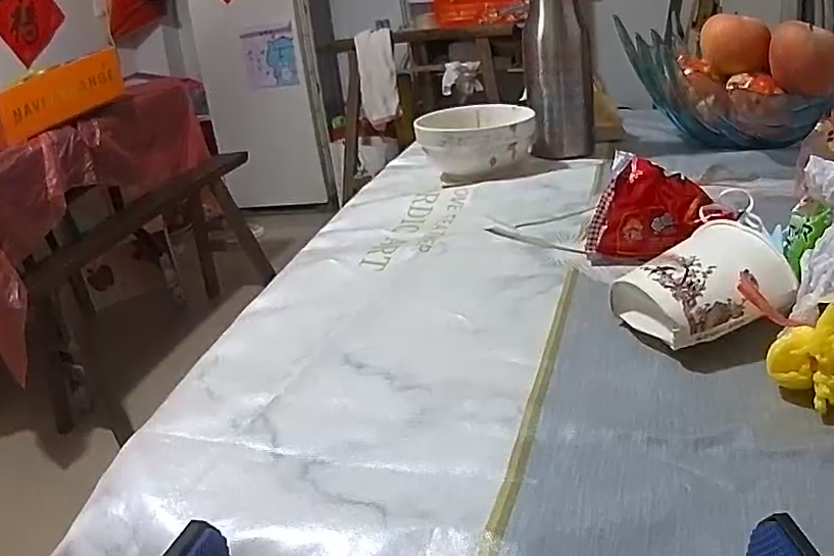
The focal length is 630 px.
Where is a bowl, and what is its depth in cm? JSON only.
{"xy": [486, 137], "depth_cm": 46.1}
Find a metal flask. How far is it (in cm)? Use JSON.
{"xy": [553, 40], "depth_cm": 49.2}
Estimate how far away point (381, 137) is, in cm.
198.8
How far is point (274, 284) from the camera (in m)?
0.347
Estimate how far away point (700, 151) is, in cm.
50.8
